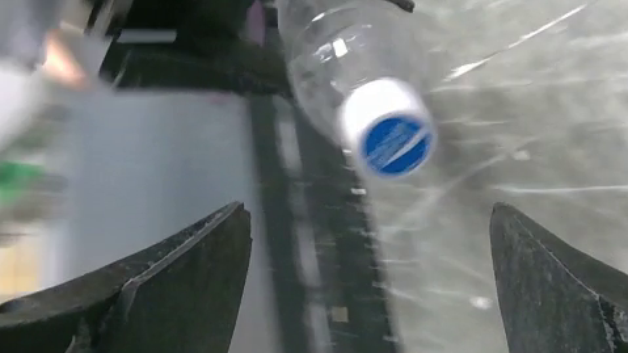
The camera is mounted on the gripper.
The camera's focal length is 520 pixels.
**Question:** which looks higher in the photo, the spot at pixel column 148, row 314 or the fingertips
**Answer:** the fingertips

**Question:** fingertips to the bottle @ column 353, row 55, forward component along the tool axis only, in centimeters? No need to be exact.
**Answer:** 8 centimeters

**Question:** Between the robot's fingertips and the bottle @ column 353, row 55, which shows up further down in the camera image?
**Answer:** the robot's fingertips

